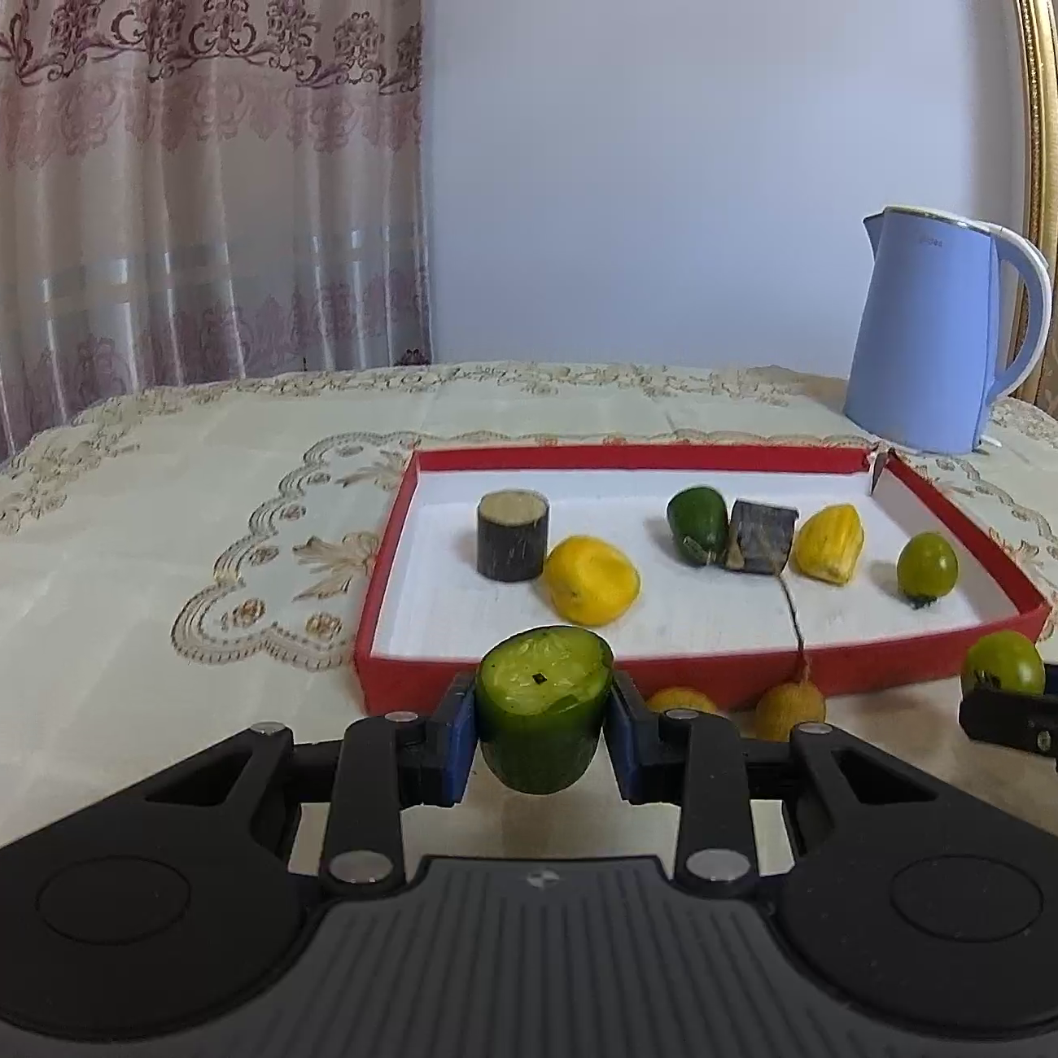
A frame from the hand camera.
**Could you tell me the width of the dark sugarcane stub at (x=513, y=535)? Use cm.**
It measures about 3.4 cm.

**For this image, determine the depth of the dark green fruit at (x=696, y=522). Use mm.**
I'd estimate 306 mm.

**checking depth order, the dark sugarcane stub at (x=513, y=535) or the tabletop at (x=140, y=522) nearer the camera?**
The dark sugarcane stub is nearer the lens.

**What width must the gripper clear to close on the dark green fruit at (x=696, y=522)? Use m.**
Around 0.031 m across.

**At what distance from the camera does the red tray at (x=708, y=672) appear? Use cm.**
It's about 20.5 cm away.

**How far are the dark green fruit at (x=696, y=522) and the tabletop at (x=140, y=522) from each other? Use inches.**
I'd say 14.1 in.

